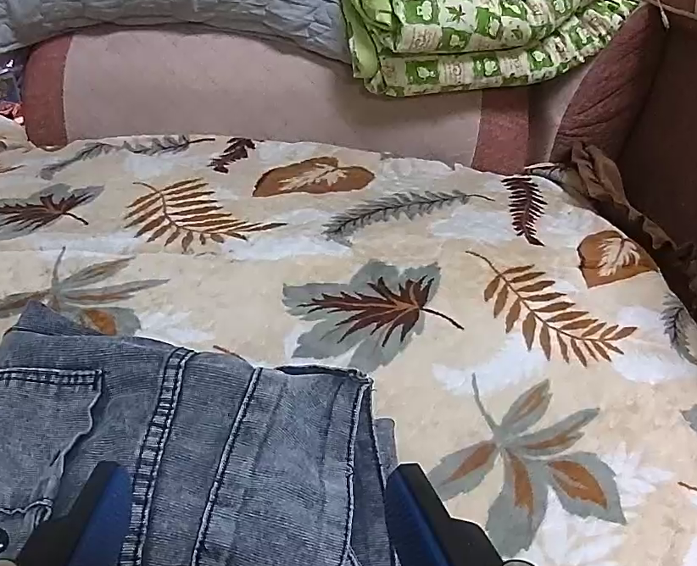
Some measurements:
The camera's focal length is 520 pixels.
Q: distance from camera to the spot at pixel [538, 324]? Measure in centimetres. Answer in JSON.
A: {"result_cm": 46.4}
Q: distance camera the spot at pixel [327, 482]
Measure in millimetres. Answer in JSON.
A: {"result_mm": 254}
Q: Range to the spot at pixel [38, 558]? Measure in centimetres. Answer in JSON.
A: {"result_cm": 6.6}
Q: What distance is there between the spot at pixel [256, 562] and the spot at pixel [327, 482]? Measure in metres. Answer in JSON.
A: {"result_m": 0.060}
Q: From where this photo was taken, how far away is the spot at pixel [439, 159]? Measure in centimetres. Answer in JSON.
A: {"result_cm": 77.4}
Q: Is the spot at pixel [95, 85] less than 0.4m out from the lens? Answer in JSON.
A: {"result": false}
